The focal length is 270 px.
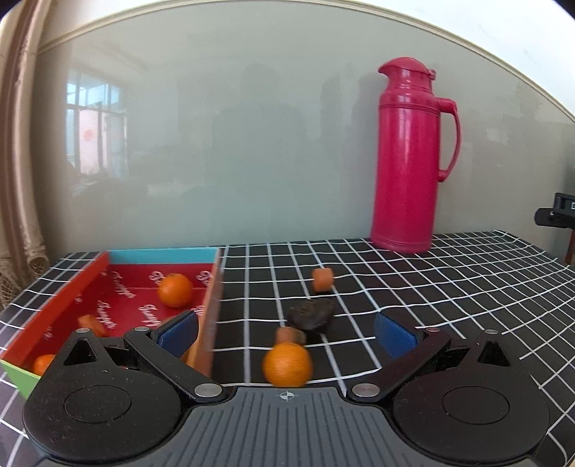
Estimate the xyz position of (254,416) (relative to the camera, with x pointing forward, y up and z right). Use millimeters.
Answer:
(52, -38, -7)

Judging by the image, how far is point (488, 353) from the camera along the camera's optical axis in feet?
0.240

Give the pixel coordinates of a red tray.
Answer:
(54,309)

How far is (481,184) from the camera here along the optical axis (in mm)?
591

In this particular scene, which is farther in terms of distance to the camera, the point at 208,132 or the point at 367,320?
the point at 208,132

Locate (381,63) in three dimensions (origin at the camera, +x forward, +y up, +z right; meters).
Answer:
(0.464, 0.408, 0.208)

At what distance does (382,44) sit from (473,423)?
26.23 inches

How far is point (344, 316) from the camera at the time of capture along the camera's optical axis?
298 millimetres

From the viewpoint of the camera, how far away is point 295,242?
1.755ft

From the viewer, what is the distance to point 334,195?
0.550 metres

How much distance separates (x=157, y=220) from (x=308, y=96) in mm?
400

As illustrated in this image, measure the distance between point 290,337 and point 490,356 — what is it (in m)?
0.171

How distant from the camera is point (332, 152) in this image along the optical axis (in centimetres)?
52.0

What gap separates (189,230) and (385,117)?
0.449 metres

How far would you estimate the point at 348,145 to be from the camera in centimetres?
51.9

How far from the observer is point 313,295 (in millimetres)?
344

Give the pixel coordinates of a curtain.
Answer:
(18, 162)

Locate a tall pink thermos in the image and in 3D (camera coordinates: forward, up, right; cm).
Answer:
(413, 158), at (43.3, 16.3, 23.0)

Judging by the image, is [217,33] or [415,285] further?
[217,33]

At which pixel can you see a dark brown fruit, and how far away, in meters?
(311, 314), 0.258 meters

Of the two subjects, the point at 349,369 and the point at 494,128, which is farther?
the point at 494,128
